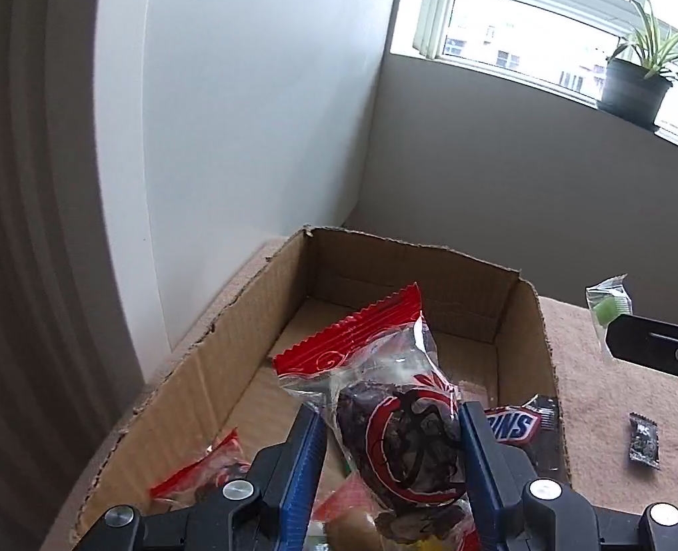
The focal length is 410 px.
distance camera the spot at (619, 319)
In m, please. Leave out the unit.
0.134
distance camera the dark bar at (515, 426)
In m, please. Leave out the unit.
0.160
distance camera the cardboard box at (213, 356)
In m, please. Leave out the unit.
0.195
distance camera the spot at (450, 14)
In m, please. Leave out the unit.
1.219
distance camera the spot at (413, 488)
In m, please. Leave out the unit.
0.095
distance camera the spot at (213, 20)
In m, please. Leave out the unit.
0.215
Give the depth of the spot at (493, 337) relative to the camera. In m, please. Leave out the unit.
0.291
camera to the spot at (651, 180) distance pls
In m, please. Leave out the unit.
0.631
